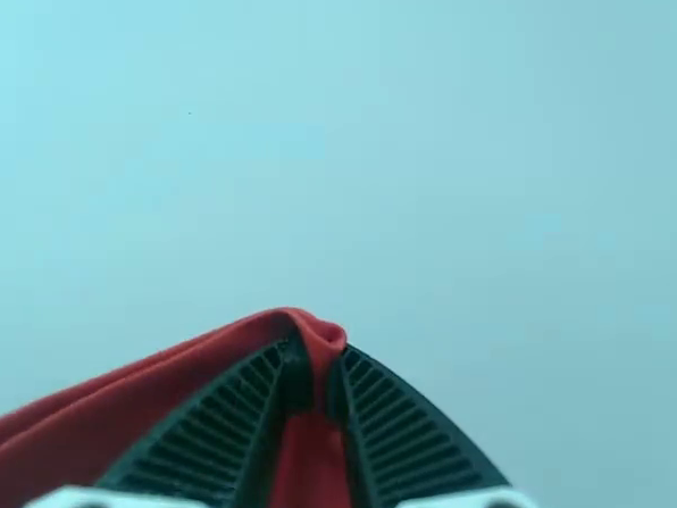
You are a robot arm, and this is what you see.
The distance from the camera to pixel [365, 418] is 98 mm.
The depth of pixel [174, 439] is 91 mm.
From the lens, pixel [403, 456] is about 89 mm away.
Pixel [201, 457] has a depth from the camera of 88 mm.
The range from the camera to pixel [166, 435] is 90 mm.
